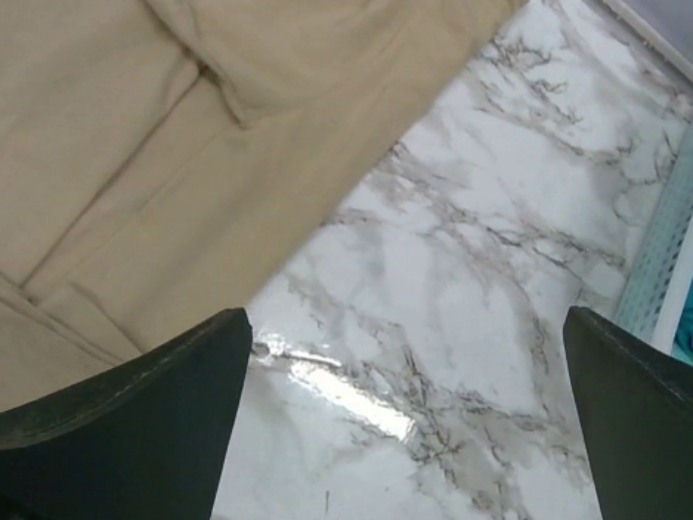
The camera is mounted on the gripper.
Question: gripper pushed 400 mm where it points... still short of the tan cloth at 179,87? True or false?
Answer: False

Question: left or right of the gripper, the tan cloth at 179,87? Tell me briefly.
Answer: To center on the tan cloth at 179,87, the arm must translate left.

